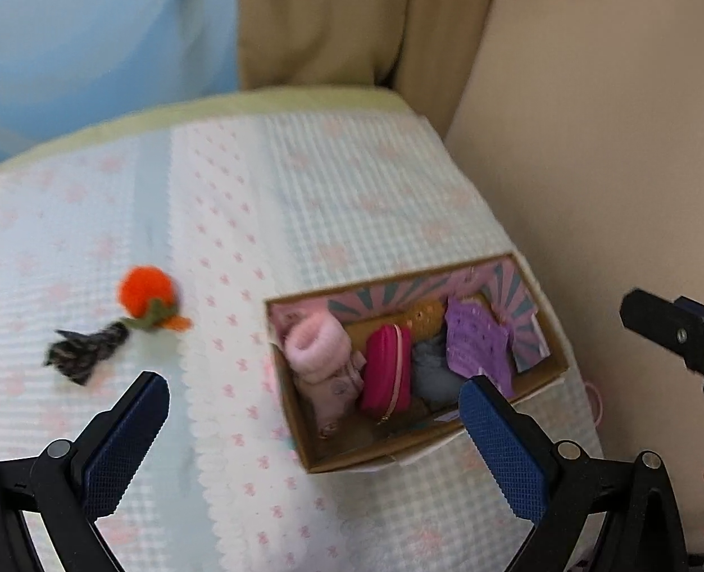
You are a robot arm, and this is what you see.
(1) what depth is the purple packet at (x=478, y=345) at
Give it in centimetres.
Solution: 36.4 centimeters
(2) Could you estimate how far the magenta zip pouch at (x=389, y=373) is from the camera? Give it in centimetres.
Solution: 33.9 centimeters
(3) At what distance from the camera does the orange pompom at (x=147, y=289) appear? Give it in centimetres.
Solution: 35.4 centimeters
